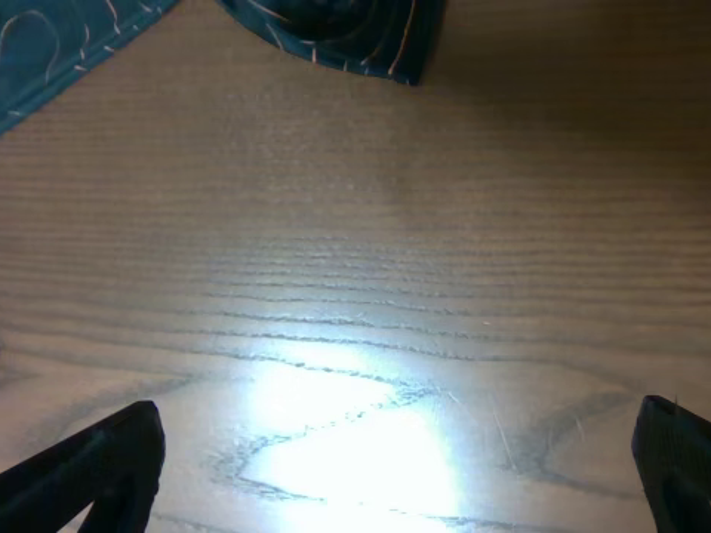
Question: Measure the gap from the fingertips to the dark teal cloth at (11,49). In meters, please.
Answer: Roughly 0.236 m

